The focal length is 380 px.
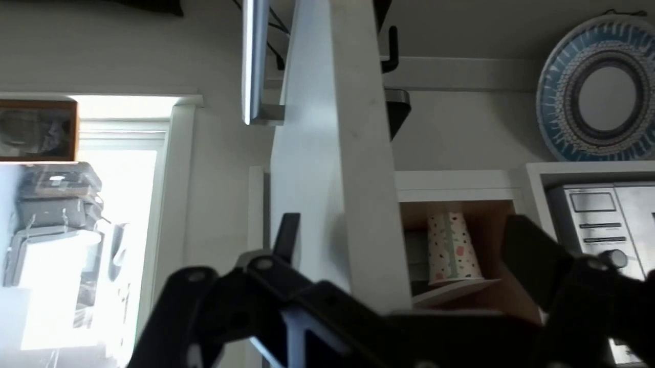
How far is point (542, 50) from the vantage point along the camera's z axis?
1093 millimetres

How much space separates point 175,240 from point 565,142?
3.347 ft

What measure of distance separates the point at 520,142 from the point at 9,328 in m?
1.33

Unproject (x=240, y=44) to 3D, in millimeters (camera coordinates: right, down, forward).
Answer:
(-248, -389, 1031)

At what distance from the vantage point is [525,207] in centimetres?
56.9

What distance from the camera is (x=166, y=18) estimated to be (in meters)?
1.03

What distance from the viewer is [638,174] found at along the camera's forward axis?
602 mm

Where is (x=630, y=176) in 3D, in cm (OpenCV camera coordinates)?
(48.1, -1.4, 60.3)

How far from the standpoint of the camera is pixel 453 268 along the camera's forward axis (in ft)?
1.90

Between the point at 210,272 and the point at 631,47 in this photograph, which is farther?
the point at 631,47

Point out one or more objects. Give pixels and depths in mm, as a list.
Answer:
- pale plate (455, 292): 617 mm
- speckled cup (453, 245): 593 mm

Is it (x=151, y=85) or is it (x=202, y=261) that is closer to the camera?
(x=202, y=261)

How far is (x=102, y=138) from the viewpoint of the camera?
957mm

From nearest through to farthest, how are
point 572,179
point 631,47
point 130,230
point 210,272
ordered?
point 210,272, point 572,179, point 130,230, point 631,47

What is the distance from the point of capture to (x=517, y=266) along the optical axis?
0.483 feet

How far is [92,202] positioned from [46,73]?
33.6 centimetres

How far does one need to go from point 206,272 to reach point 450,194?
1.644 ft

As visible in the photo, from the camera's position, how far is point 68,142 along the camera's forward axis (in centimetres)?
87.6
